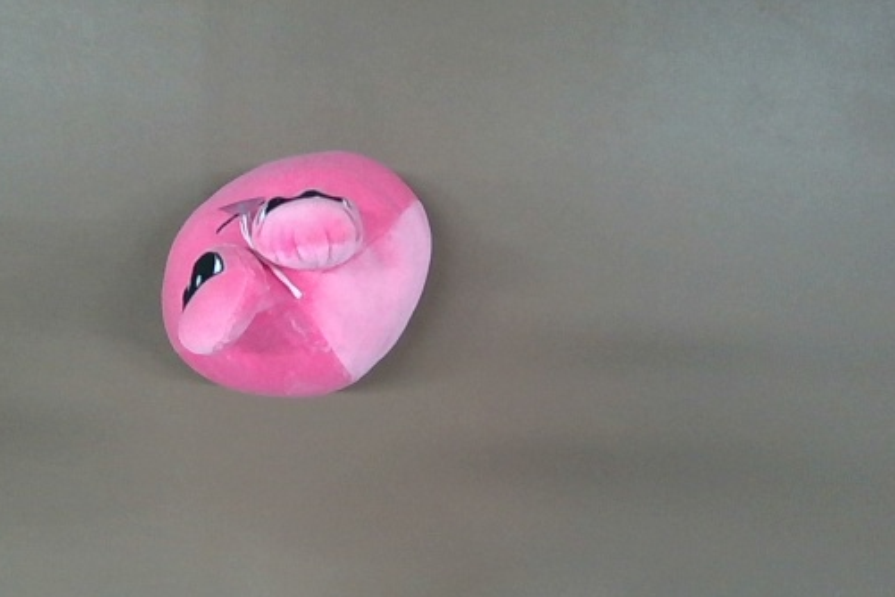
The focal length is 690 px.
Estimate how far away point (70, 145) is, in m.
0.498
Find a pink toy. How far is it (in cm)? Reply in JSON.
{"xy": [297, 270], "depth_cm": 37.7}
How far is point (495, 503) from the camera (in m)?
0.597
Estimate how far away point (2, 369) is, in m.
0.553
